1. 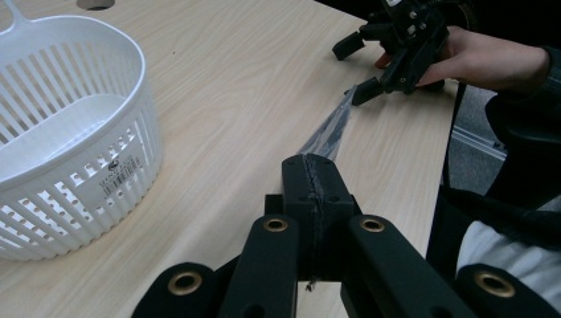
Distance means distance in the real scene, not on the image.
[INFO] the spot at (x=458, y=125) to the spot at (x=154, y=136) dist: 148cm.
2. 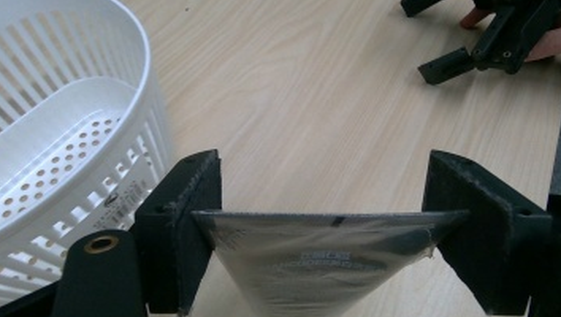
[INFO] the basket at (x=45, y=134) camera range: 23cm.
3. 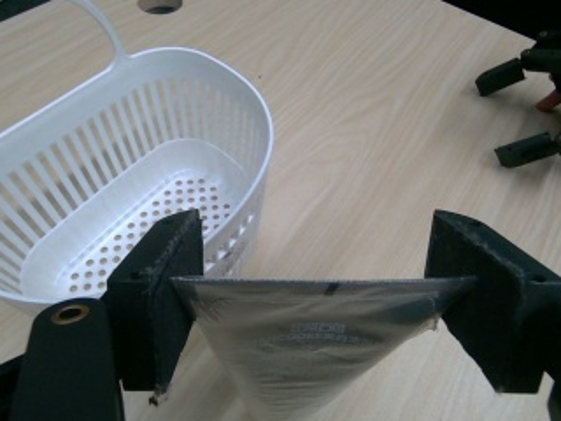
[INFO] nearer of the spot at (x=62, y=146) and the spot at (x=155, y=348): The spot at (x=155, y=348).
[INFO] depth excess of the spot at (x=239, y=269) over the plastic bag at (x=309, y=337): 16cm.
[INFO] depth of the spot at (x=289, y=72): 38cm.
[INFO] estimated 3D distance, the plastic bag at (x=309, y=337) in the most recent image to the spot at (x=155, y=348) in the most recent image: 3cm.
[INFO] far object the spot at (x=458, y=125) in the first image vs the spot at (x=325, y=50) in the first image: The spot at (x=458, y=125) in the first image.
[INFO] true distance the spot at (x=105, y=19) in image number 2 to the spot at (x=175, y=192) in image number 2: 16cm.
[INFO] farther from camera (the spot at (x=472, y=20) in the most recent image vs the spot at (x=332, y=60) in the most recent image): The spot at (x=472, y=20) in the most recent image.
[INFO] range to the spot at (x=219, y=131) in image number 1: 30cm.
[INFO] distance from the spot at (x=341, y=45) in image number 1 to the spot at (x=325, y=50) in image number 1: 3cm.
